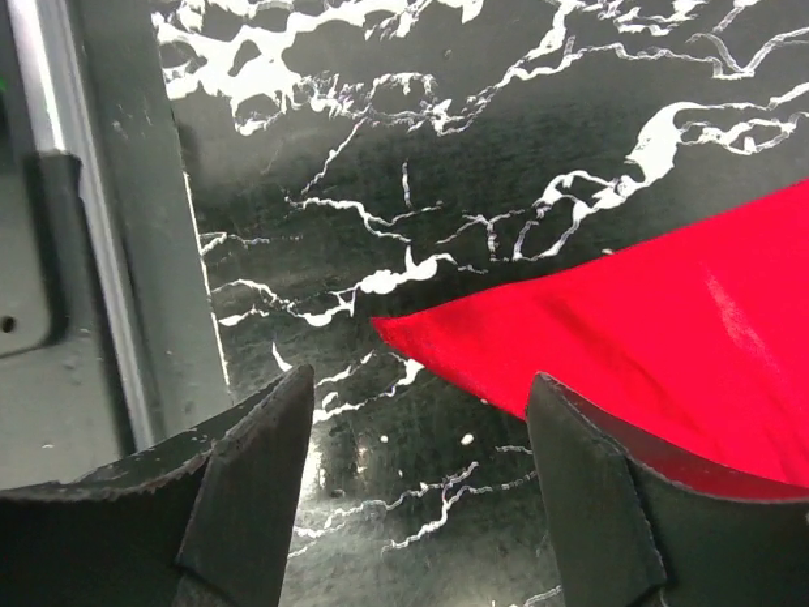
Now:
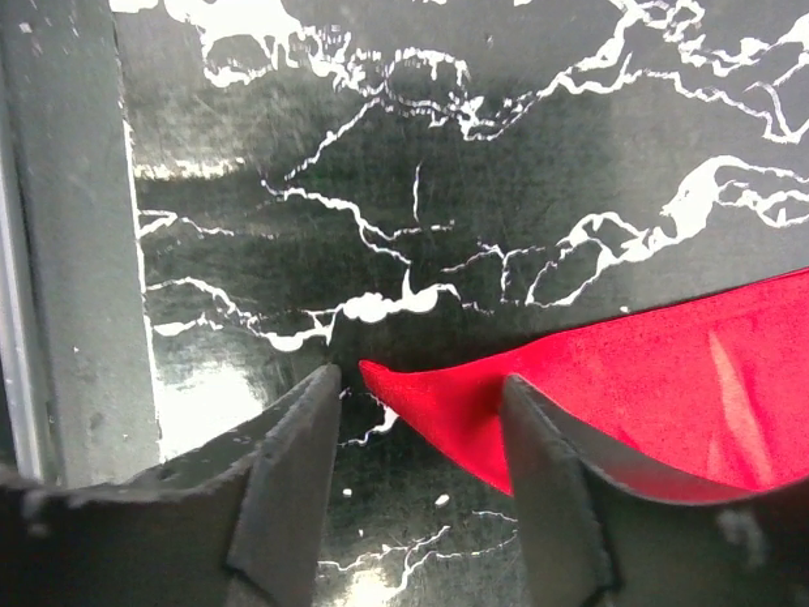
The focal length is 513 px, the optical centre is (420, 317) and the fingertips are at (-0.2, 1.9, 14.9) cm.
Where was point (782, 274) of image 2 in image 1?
[761, 196]
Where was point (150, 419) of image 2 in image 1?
[225, 396]
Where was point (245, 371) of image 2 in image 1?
[290, 346]
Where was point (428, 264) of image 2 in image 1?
[424, 239]
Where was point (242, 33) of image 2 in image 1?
[257, 93]
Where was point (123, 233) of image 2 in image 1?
[192, 256]
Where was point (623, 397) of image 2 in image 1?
[619, 328]
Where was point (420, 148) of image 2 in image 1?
[404, 148]
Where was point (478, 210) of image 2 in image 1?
[460, 189]
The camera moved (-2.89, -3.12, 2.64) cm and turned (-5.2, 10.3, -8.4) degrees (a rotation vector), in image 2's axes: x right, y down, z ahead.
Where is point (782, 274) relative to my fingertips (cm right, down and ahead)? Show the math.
In image 1: (761, 196)
Lens distortion: small
With the camera's turn undone = (761, 196) rotated by (5.2, -10.3, 8.4) degrees = (662, 201)
Disparity in x = 662 - 782 = -120 px
Pixels from centre = 662 - 420 = 242 px
Depth = (focal length × move right - pixels from centre × move ahead) / disparity = (513 × (-2.89) - 242 × 2.64) / (-120) = (-1482.57 - 638.88) / (-120) = -2121.45 / (-120) = 17.7 cm
Right of the camera ≈ 12.7 cm
Down from the camera ≈ -1.5 cm
Offset = (right, down, depth) - fingertips = (12.7, -1.5, 17.7) - (-0.2, 1.9, 14.9) = (12.9, -3.4, 2.8) cm
Between the fingers? no
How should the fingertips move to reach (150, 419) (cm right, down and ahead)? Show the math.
In image 1: (225, 396)
Lens distortion: small
With the camera's turn undone = (225, 396) rotated by (5.2, -10.3, 8.4) degrees = (106, 315)
Disparity in y = 315 - 419 = -104 px
Pixels from centre = 315 - 317 = -2 px
Depth = (focal length × move down - pixels from centre × move ahead) / disparity = (513 × (-3.12) - (-2) × 2.64) / (-104) = (-1600.56 - (-5.28)) / (-104) = -1595.28 / (-104) = 15.3 cm
Right of the camera = (x - centre x) × depth / focal length = (150 - 420) × 15.3 / 513 = -8.1 cm
Down from the camera = (y - centre y) × depth / focal length = (419 - 317) × 15.3 / 513 = 3.0 cm
Offset = (right, down, depth) - fingertips = (-8.1, 3.0, 15.3) - (-0.2, 1.9, 14.9) = (-7.9, 1.1, 0.4) cm
Between the fingers? no
